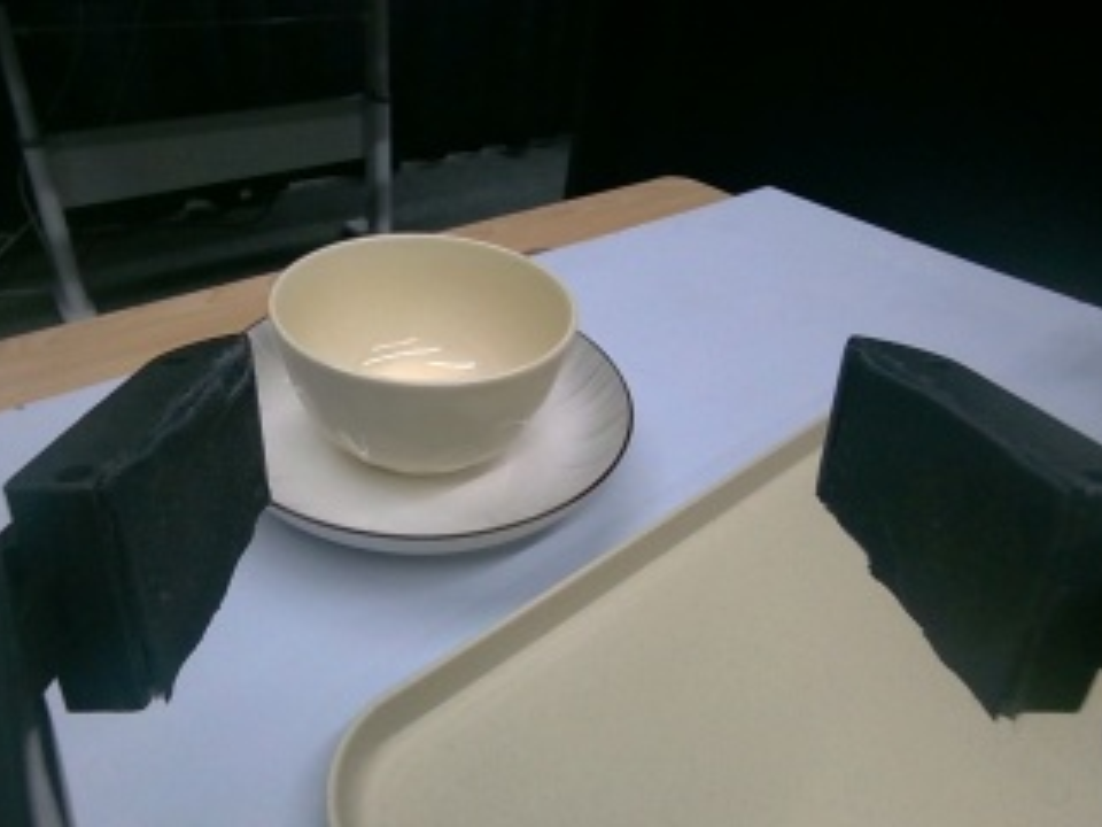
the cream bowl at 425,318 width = 4.0 in
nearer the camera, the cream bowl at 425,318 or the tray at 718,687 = the tray
